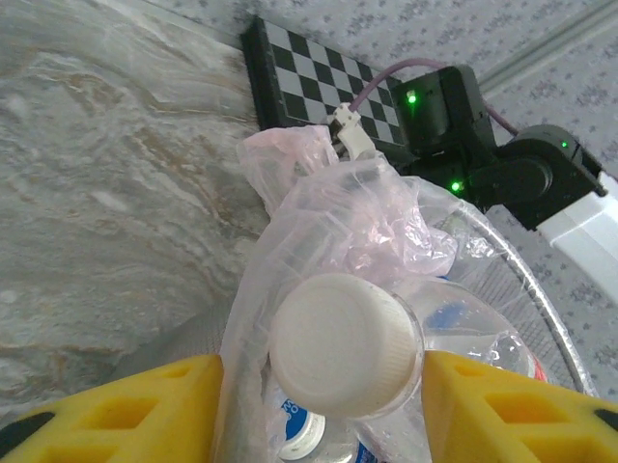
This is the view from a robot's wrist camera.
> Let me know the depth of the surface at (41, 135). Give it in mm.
I'd say 337 mm.
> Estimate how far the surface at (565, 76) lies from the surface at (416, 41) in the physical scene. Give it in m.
Best guess: 0.312 m.
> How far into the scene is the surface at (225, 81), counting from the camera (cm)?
The camera is 50.7 cm from the surface at (225, 81).
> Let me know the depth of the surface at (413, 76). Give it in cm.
It's 77.1 cm away.
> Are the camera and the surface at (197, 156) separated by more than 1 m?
No
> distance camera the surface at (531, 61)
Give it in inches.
Somewhere near 29.9 in.
